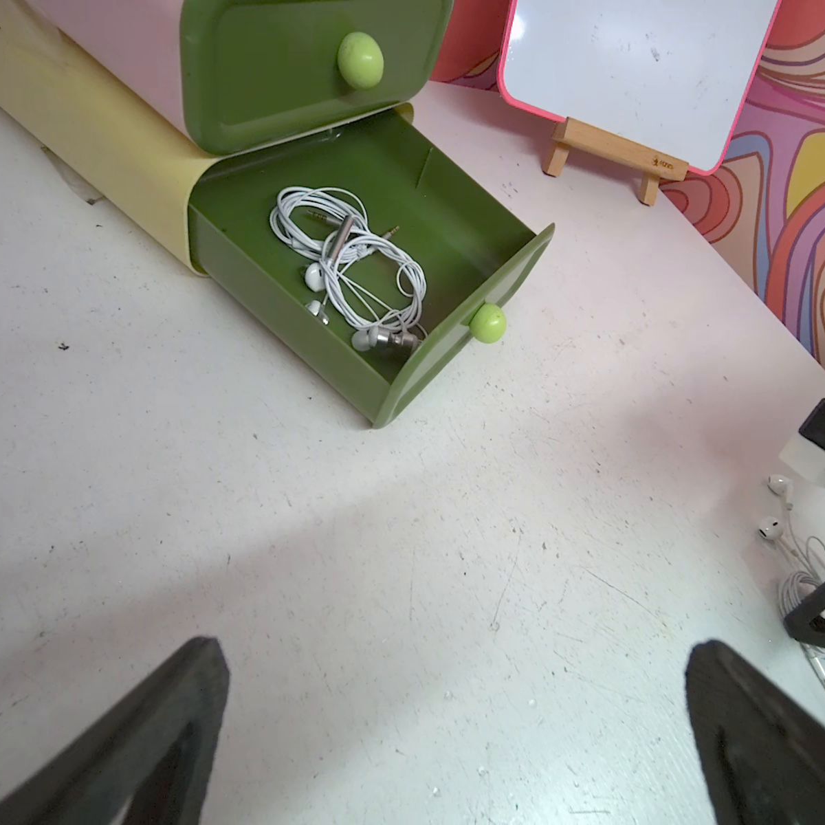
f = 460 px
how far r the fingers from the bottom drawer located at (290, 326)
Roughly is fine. 19 cm, roughly.
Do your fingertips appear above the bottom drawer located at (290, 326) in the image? No.
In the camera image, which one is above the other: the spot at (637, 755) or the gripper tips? The gripper tips appear above the spot at (637, 755) in the camera image.
